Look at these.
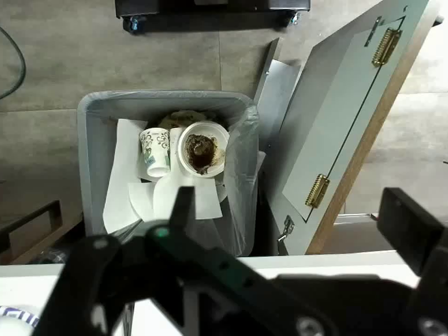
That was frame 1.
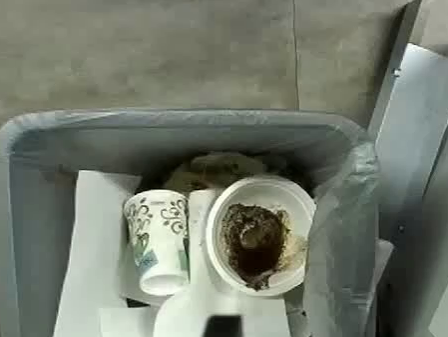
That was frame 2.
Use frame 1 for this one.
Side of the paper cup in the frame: left.
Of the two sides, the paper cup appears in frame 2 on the left.
